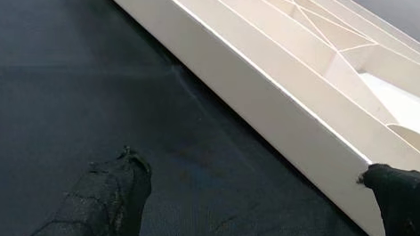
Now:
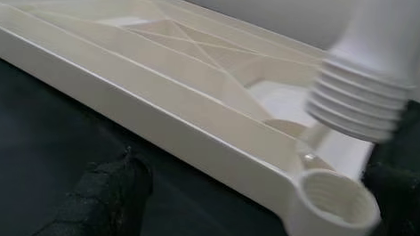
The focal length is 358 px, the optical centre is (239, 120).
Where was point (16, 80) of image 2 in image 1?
out of view
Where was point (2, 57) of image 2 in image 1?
out of view
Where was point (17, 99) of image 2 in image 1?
[85, 16]
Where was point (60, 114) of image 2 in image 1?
[131, 46]
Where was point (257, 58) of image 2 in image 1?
[367, 42]
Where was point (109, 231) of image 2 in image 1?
on the gripper
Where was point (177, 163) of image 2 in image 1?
[261, 146]
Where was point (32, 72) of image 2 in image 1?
out of view
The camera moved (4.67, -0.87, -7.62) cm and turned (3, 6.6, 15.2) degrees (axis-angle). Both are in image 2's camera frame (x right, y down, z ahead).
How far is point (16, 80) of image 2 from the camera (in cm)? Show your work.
Match in image 1: out of view, so can't triangulate
Depth by eye ≈ 37.8 cm
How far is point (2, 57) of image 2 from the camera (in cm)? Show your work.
Match in image 1: out of view, so can't triangulate
Depth by eye ≈ 40.3 cm
